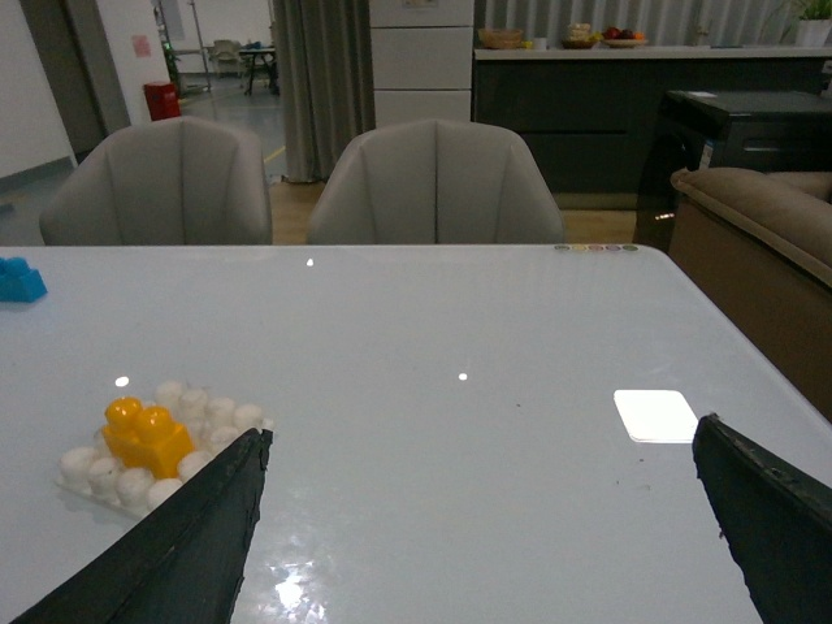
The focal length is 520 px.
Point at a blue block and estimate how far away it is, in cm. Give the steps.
Location: (21, 285)
Endpoints: (23, 259), (23, 300)
Size in pixels = 300 - 259 = 41 px
True size ≈ 5.8 cm
Depth = focal length × true size / size in pixels = 520 × 5.8 / 41 = 73.6 cm
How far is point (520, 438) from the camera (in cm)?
48.2
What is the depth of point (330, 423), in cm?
50.3
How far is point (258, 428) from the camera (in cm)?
46.1
